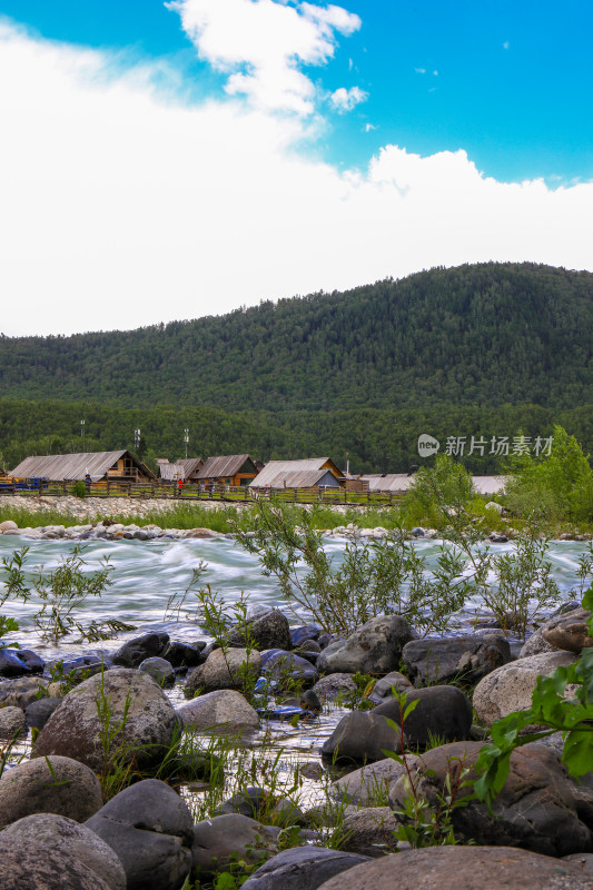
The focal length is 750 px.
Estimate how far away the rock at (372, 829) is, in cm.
350.4
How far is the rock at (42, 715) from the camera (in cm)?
573.8
